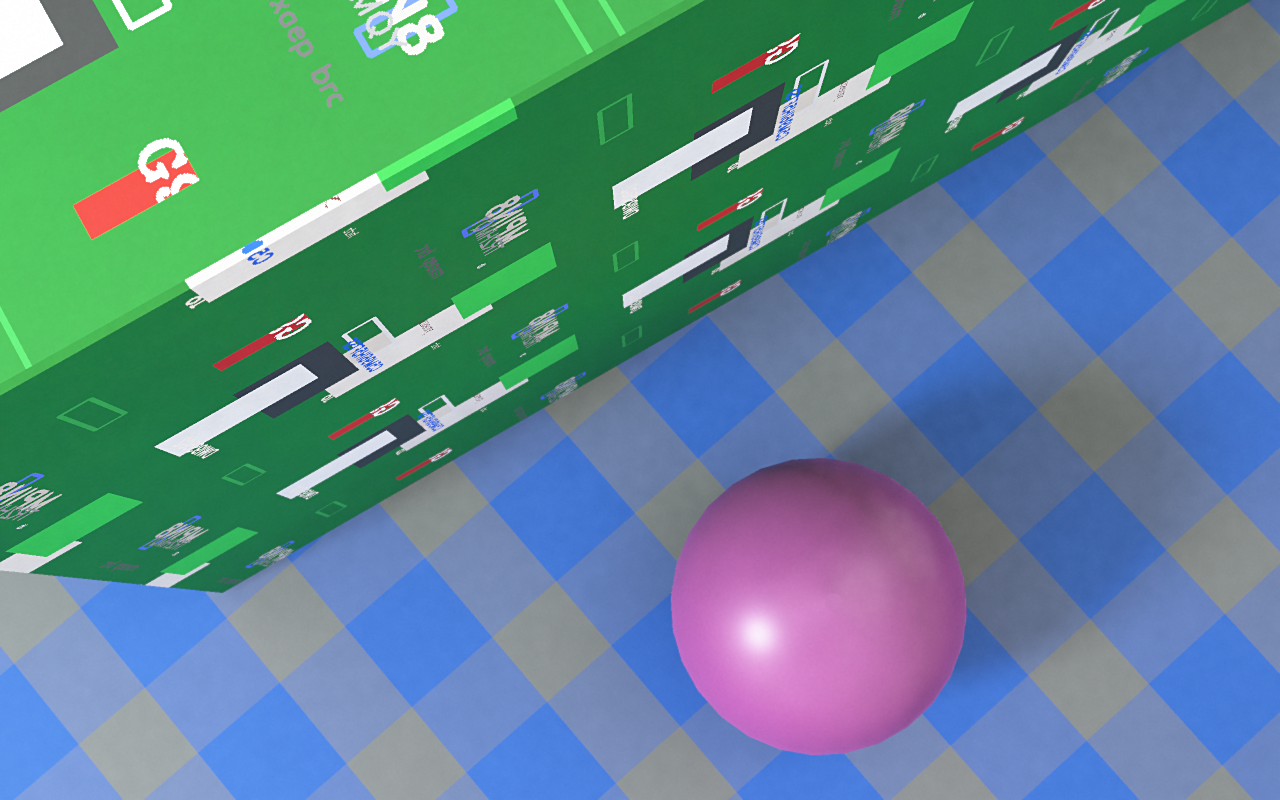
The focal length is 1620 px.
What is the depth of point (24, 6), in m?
0.168
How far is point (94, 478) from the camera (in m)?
0.210
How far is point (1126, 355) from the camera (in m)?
0.349
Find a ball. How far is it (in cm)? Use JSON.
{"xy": [818, 606], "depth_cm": 28.6}
